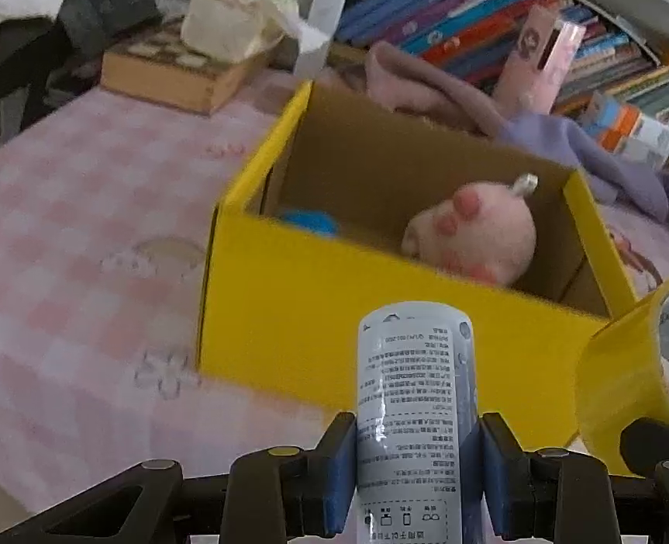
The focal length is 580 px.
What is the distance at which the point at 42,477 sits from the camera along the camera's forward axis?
37.0 cm

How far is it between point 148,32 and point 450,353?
0.655m

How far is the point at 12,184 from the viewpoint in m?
0.430

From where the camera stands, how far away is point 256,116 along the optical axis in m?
0.633

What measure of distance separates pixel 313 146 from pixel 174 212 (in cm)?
12.5

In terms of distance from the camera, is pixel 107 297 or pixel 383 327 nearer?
pixel 383 327

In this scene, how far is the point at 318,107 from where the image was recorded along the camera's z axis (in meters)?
0.448

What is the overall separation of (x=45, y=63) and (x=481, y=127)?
0.572 meters

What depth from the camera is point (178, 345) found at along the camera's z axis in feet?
1.145

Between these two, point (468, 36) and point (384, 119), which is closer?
point (384, 119)

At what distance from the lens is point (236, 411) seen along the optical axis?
321 mm

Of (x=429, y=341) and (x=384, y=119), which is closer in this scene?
(x=429, y=341)

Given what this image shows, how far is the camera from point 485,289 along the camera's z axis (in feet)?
0.897

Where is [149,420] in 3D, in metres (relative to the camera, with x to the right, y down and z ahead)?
(-0.105, 0.081, 0.304)

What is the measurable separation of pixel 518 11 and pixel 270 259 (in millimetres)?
652

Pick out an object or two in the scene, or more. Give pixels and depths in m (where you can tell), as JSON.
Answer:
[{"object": "small white can", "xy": [416, 434], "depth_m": 0.129}, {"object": "yellow box", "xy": [345, 310]}, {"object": "pink checked tablecloth", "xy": [35, 256], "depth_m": 0.375}]

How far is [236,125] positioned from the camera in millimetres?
604

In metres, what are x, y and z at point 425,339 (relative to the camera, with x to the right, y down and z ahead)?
(0.023, 0.017, 0.143)
